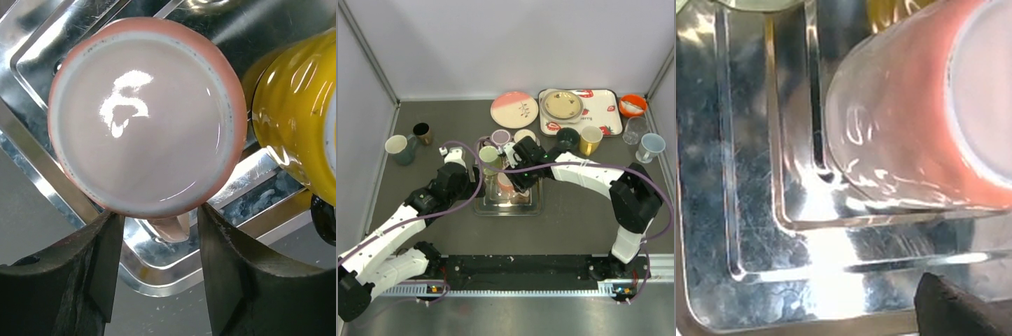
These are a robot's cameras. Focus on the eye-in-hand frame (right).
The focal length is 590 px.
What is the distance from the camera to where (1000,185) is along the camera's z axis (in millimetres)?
215

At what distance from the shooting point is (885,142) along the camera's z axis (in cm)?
23.8

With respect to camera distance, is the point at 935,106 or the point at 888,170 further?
the point at 888,170

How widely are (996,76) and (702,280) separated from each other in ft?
0.487

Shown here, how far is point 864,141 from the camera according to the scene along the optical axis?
0.252 metres

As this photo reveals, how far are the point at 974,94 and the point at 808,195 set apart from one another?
100mm

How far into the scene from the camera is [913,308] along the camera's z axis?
30.2 centimetres

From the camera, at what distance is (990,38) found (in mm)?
216

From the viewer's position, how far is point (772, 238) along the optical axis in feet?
0.902

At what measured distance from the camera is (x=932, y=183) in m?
0.230

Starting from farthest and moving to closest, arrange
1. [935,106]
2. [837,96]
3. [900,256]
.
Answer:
[900,256] → [837,96] → [935,106]

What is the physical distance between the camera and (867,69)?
0.825ft

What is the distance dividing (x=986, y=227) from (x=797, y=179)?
0.106 metres

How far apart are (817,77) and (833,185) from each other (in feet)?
0.170

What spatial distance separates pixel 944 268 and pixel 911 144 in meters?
0.106

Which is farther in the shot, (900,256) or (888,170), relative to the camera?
(900,256)

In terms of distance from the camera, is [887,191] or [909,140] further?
[887,191]

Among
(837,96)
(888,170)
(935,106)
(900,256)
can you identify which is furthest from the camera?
(900,256)

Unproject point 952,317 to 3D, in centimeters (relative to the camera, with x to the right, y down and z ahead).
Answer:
(2.2, 3.1, 12.5)

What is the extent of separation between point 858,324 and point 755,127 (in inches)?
4.20

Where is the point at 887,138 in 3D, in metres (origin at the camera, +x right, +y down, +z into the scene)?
(0.016, -0.011, 0.238)

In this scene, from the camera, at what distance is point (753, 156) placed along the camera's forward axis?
273 millimetres

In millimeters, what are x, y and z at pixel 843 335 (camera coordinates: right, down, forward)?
(0, 80, 280)
